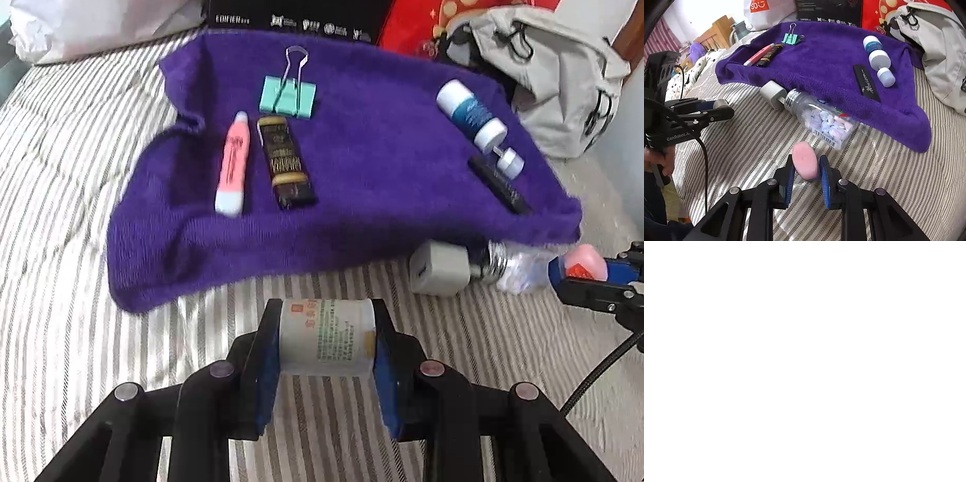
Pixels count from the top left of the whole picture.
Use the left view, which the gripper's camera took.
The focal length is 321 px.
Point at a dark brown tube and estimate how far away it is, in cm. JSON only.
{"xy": [286, 162], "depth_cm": 20.5}
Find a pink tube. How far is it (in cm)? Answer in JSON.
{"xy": [233, 162], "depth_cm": 19.2}
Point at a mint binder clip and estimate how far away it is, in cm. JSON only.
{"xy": [288, 94], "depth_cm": 23.9}
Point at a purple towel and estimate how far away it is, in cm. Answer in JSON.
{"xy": [372, 157], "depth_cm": 24.3}
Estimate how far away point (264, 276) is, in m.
0.175
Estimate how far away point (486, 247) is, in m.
0.192
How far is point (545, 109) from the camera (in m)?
0.314
